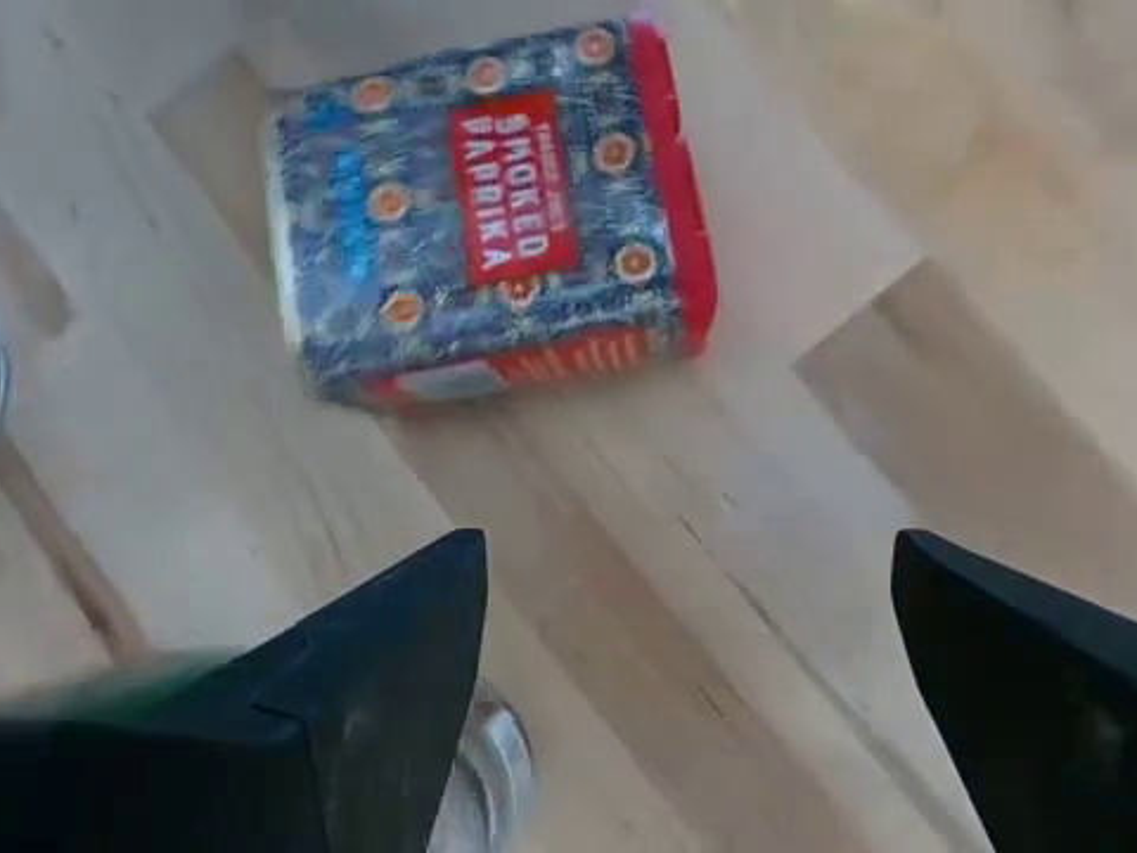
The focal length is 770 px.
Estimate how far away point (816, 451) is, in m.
0.184
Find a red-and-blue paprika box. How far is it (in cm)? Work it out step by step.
Location: (489, 223)
Edge pixels: (277, 260), (694, 180)
Apparent size = √((694 − 277)² + (260 − 180)²) = 425 px
Physical size ≈ 8.1 cm
Distance = focal length × physical size ÷ apparent size = 770 × 8.1 ÷ 425 = 14.7 cm
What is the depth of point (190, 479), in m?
0.192
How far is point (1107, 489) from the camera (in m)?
0.180
